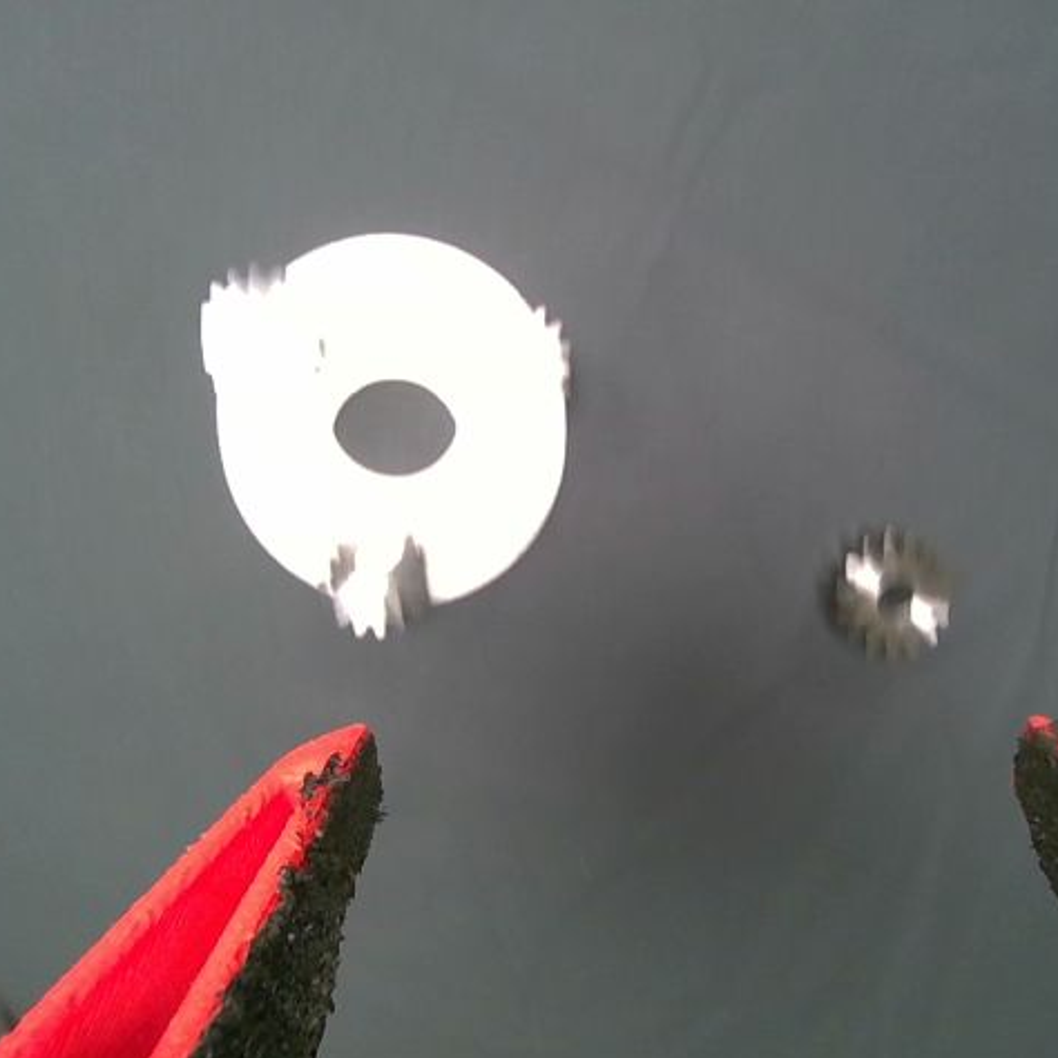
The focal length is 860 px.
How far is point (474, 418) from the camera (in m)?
0.35
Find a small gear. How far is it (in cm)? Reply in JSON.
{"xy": [891, 581], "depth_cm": 38.4}
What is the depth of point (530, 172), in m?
0.35
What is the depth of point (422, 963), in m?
0.38
